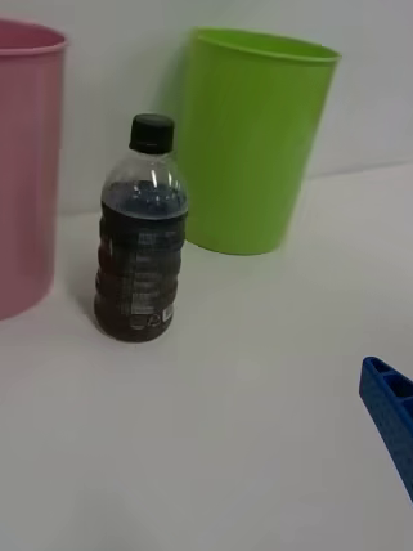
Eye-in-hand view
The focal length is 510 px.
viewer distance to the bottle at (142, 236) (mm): 371
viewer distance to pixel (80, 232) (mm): 569
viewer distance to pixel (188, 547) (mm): 285
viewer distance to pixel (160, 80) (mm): 565
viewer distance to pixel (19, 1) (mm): 443
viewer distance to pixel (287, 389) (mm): 405
